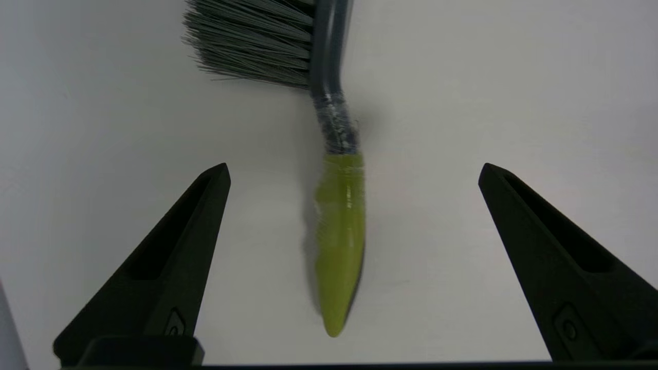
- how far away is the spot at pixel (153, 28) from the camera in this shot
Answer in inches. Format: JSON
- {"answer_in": 7.6}
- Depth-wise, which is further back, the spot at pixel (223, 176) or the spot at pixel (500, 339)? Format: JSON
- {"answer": "spot at pixel (500, 339)"}
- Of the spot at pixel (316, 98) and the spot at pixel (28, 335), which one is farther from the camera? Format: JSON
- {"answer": "spot at pixel (28, 335)"}
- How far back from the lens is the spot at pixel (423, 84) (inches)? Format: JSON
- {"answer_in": 7.4}
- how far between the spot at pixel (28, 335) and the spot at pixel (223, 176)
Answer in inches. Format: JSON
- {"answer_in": 10.0}
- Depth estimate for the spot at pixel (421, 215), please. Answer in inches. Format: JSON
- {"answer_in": 8.0}
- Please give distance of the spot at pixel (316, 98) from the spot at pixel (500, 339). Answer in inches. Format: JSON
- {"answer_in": 7.6}
